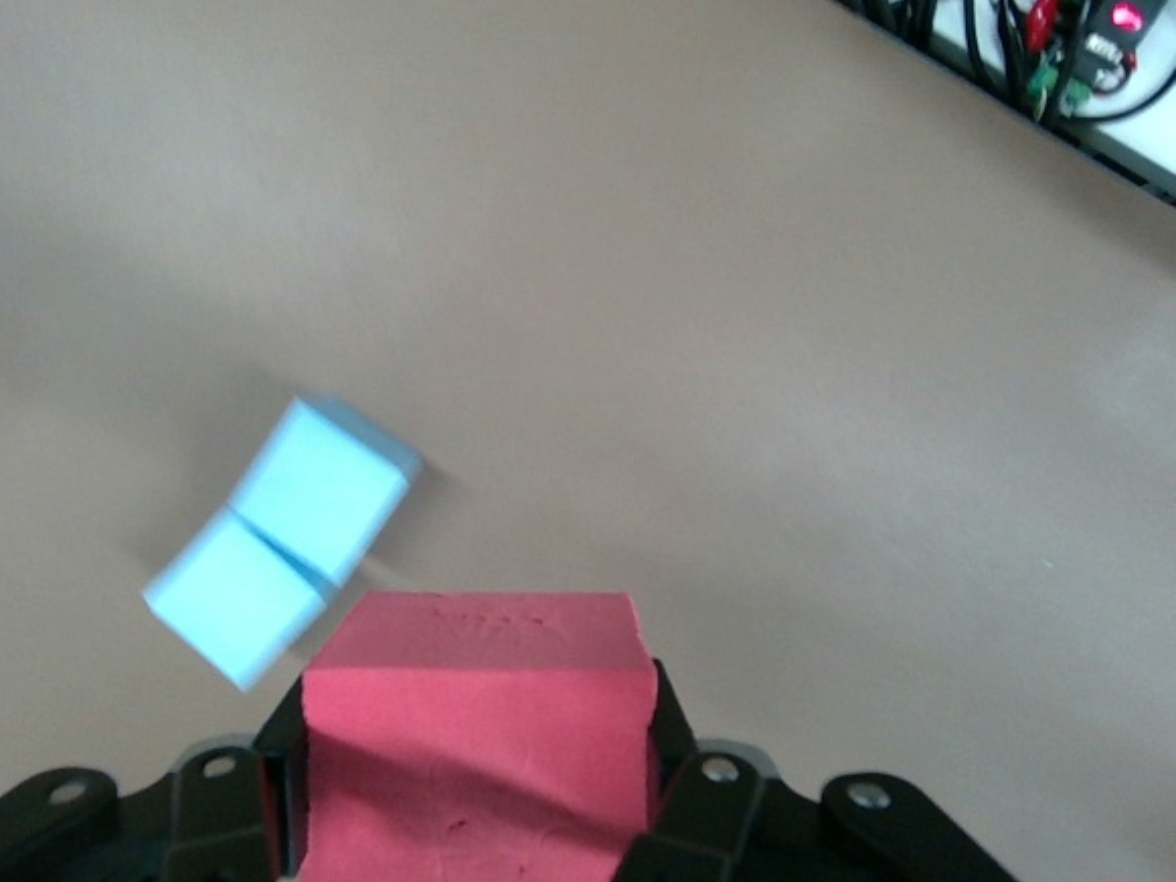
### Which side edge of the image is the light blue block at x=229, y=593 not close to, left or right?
right

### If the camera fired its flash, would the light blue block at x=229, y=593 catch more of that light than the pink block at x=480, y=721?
no

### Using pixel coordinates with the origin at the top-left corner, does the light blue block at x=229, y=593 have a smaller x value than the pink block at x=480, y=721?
yes

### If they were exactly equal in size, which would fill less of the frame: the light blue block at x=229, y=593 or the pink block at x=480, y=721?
the light blue block

